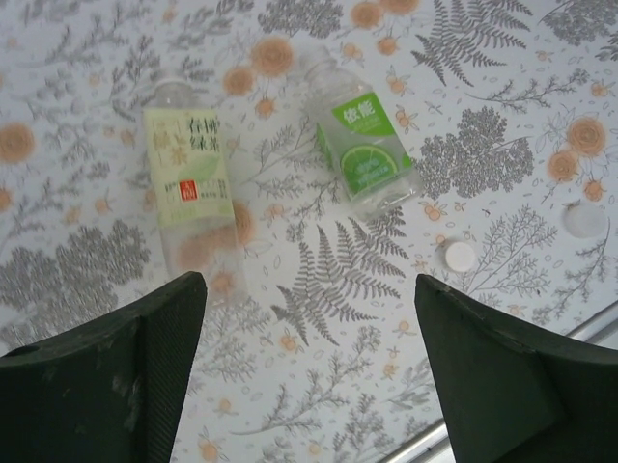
how far is the loose white cap at pixel (458,256) off the gripper centerline, left or right?
A: 138 mm to the right
B: 138 mm to the left

A

Quick one: lateral offset from the jaws to the pale yellow-green label at pixel (188,174)?
A: 96 mm to the right
B: 96 mm to the left

B

What's the remaining forward stroke to the pale yellow-green label at pixel (188,174)?
A: 83 mm
B: 47 mm
C: 147 mm
D: 26 mm

C

How far are you from the bright green label at pixel (362,149)? Measure from the fingertips.
A: 277 mm
B: 187 mm

B

Distance the end effector must still advance to come level with the loose white cap at pixel (458,256)?
A: 128 mm
B: 61 mm

A

